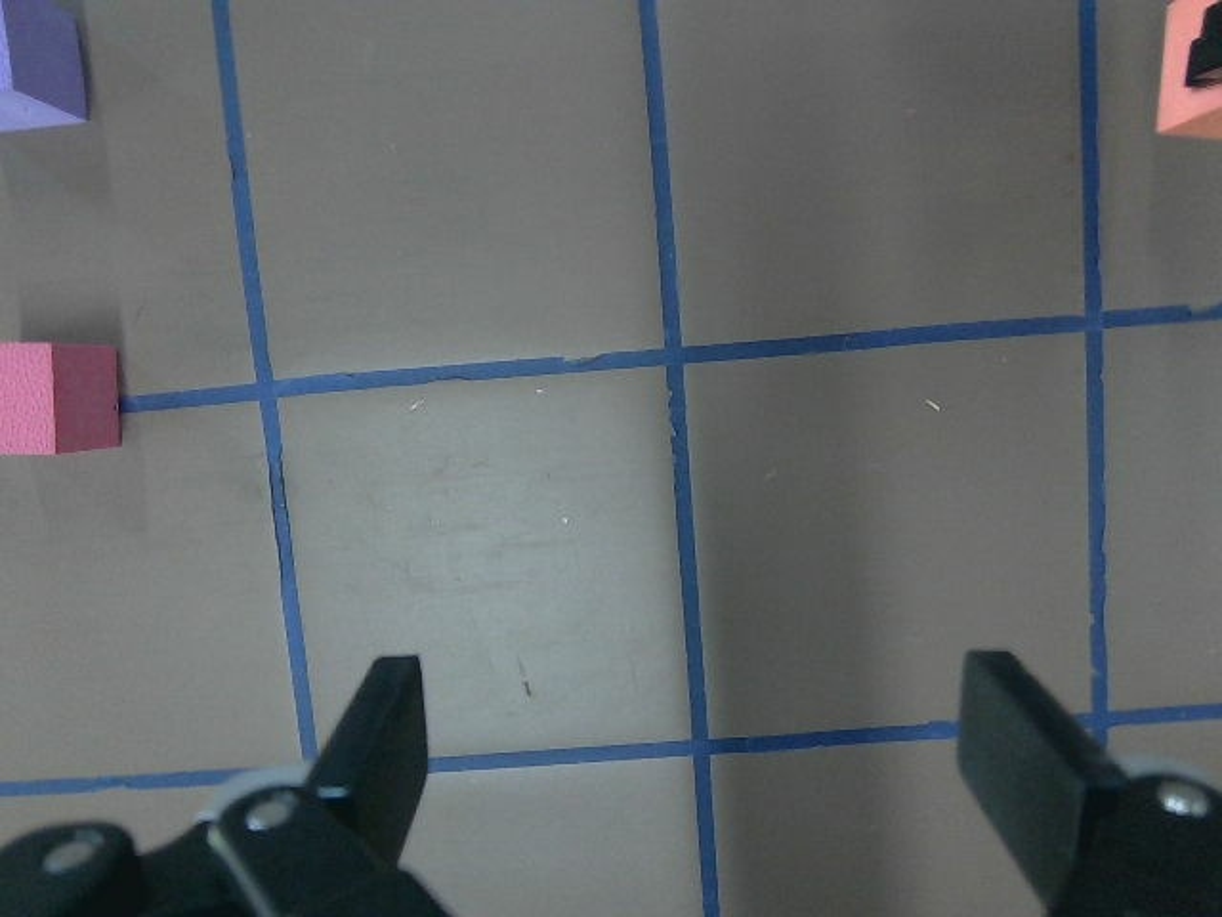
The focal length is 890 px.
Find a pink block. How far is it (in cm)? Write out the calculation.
Location: (58, 386)
Edges: (60, 344), (60, 451)
Size in the image = 451 − 344 = 107 px
Actual size ≈ 5.7 cm
Distance from the camera = focal length × actual size / size in the image = 890 × 5.7 / 107 = 47.4 cm
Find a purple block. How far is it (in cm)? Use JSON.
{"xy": [41, 46], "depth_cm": 47.1}
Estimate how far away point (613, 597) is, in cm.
53.2
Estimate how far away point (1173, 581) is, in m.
0.523
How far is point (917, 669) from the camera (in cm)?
53.2
